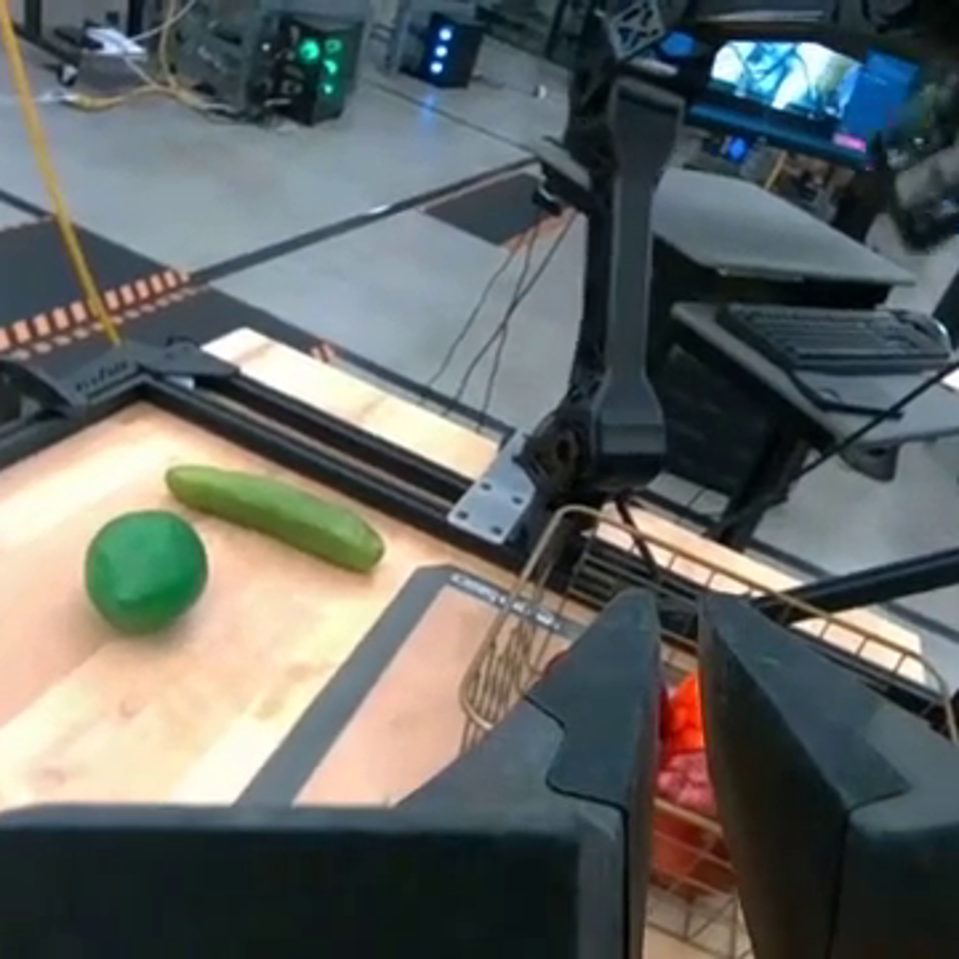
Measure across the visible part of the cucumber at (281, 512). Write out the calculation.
Real span ≈ 16.4 cm
Edges: (171, 469), (382, 552)
Span in pixels = √((382 - 171)² + (552 - 469)²) = 227 px
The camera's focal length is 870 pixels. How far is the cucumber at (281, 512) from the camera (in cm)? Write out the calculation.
Depth = focal length × real span / span in pixels = 870 × 16.4 / 227 = 62.9 cm
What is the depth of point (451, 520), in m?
0.700
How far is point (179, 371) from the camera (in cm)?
73.7
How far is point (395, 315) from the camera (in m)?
2.993
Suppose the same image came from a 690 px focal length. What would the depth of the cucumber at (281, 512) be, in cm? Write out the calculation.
Depth = focal length × real span / span in pixels = 690 × 16.4 / 227 = 49.9 cm
